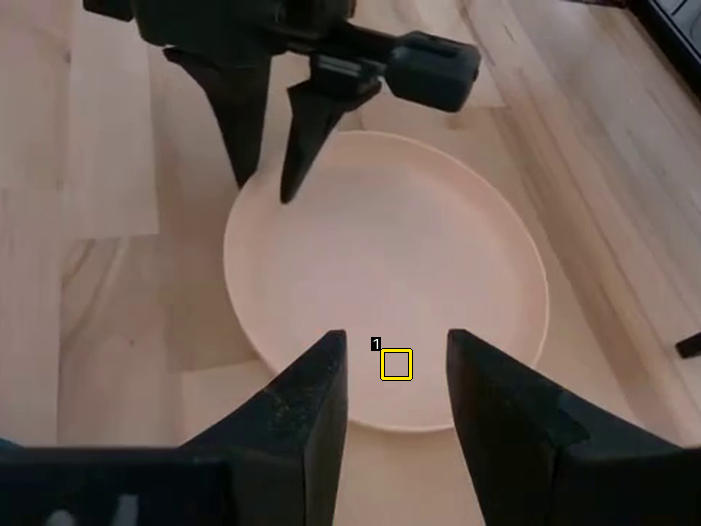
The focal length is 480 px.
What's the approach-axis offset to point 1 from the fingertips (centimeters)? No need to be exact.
12 cm

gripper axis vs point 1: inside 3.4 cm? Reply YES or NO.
NO

